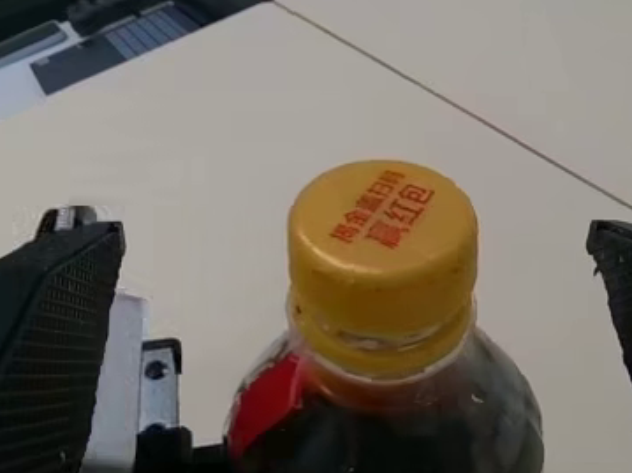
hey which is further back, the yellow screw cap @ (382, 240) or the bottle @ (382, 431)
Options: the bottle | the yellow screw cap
the bottle
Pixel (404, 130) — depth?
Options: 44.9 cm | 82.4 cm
44.9 cm
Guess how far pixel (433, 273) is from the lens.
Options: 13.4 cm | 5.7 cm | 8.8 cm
8.8 cm
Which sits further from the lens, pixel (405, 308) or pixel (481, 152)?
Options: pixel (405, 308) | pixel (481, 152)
pixel (481, 152)
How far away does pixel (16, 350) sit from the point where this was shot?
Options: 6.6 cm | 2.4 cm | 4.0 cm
6.6 cm
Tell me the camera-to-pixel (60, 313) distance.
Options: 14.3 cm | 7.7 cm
7.7 cm
